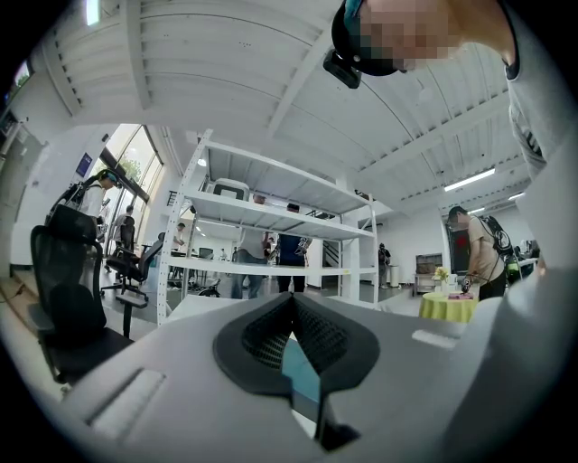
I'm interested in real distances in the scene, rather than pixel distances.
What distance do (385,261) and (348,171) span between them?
3558 millimetres

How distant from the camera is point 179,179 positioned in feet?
17.113

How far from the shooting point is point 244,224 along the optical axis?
4.396 ft

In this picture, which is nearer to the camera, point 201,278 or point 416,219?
point 201,278

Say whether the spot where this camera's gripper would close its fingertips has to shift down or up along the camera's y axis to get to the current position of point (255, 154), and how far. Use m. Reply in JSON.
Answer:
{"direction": "up", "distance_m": 0.623}

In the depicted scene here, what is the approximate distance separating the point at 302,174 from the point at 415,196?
3731 mm

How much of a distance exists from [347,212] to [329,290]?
2.281 metres

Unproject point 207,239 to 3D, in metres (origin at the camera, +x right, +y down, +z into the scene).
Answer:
(-4.313, 0.543, 6.352)

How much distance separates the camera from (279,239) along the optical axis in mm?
1807

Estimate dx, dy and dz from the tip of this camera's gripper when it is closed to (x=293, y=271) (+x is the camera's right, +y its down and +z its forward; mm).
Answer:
(14, 247, 810)

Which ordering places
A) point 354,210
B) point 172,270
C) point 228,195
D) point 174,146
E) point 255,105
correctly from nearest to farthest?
point 228,195 → point 255,105 → point 354,210 → point 172,270 → point 174,146

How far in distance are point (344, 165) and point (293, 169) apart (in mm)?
1653

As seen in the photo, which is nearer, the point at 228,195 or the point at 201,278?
the point at 228,195

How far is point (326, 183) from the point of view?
1.238 metres

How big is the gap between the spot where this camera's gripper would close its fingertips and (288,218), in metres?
0.897

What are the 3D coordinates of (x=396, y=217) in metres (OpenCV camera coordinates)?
(3.821, -0.407, 4.202)

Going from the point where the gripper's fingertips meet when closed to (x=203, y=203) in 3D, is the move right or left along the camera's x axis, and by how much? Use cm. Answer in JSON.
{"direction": "left", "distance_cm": 59.5}

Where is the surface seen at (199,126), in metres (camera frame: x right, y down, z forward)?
(-1.171, -1.312, 1.287)

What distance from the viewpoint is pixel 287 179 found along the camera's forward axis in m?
1.231

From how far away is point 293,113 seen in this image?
1.399m

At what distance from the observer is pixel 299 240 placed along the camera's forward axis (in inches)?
67.41

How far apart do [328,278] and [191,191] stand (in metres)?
4.376

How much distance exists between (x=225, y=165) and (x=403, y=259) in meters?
5.401

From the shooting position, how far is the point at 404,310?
6.168ft

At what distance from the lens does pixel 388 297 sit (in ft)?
8.917

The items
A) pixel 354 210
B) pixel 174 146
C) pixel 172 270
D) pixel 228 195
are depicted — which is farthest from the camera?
pixel 174 146

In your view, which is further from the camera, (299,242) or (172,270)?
(172,270)
